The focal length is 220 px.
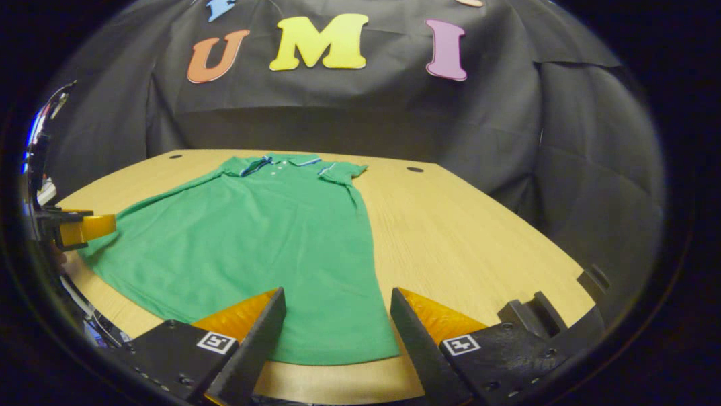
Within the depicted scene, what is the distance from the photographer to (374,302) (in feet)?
0.548

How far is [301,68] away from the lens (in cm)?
59.4

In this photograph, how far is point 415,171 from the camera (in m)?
0.632

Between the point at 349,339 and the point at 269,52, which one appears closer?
the point at 349,339

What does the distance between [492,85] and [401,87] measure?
0.365 metres

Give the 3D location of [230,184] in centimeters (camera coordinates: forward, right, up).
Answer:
(36.8, -25.4, 4.1)

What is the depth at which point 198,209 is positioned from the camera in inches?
10.34

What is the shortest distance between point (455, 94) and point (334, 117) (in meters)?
0.446

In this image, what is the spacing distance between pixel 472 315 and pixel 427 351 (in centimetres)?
11.6

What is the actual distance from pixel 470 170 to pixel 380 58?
21.92 inches

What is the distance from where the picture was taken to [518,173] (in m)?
0.664

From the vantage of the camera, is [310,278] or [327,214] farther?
[327,214]

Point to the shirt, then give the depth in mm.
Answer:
[259,247], 214 mm

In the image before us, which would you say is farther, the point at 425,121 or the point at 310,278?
the point at 425,121

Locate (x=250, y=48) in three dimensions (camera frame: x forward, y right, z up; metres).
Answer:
(0.548, -0.411, 0.693)

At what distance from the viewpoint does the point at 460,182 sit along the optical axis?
0.578 metres

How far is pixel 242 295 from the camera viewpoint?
0.146 meters

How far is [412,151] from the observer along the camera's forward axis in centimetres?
76.1
